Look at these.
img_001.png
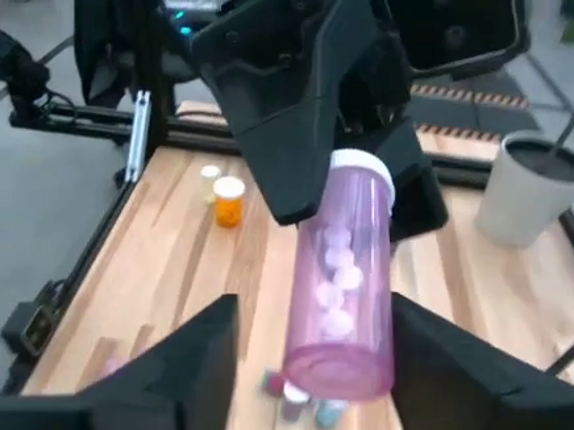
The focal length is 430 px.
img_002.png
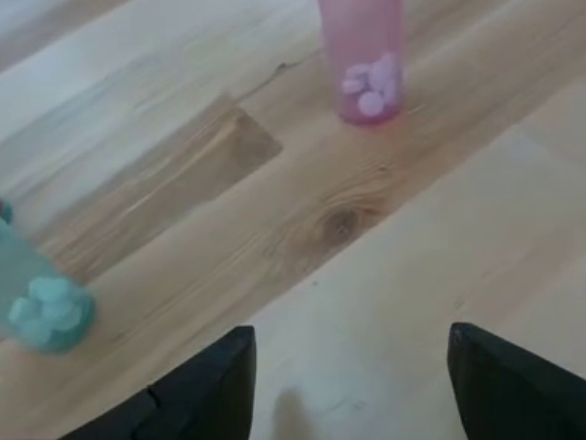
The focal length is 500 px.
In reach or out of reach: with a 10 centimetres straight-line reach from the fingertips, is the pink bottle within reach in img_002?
yep
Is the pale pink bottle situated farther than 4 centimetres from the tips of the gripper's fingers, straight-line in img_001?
nope
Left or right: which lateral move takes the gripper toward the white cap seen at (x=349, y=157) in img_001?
right
